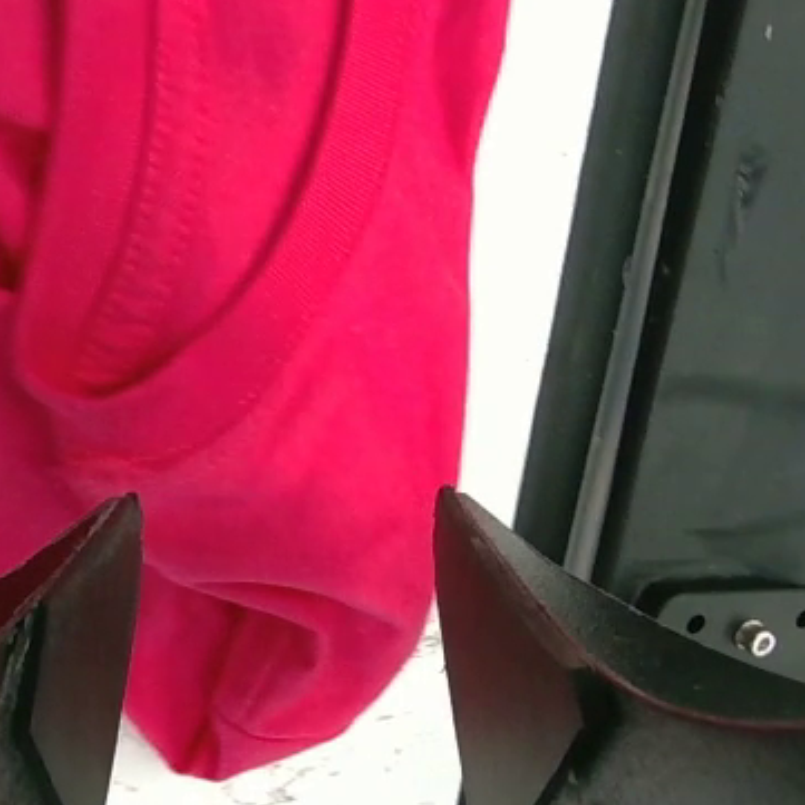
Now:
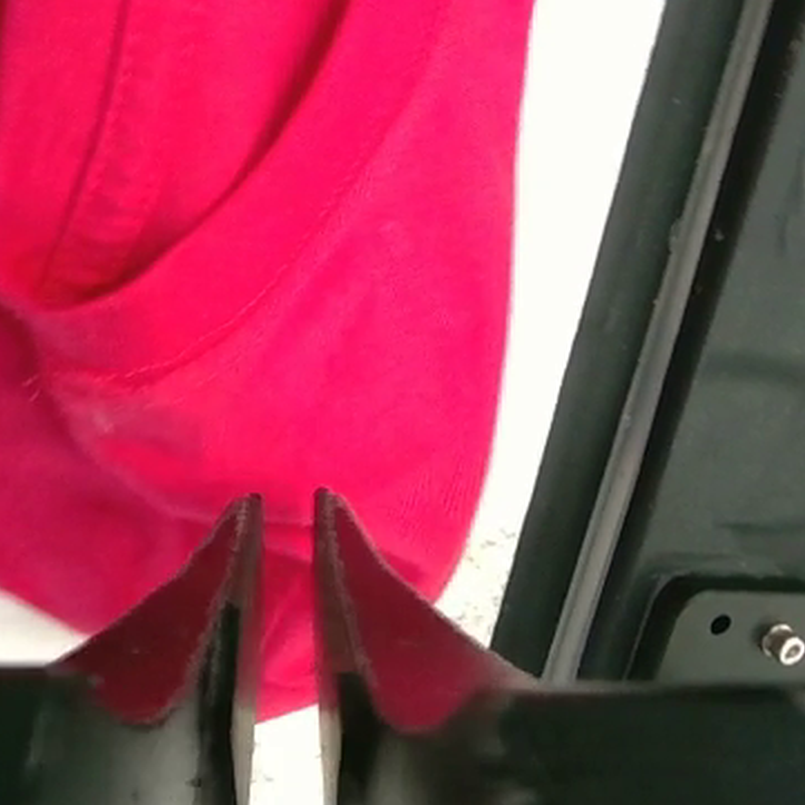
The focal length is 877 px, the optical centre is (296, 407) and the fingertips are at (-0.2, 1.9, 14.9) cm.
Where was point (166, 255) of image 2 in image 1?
[176, 356]
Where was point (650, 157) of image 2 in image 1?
[599, 202]
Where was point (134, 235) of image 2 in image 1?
[148, 340]
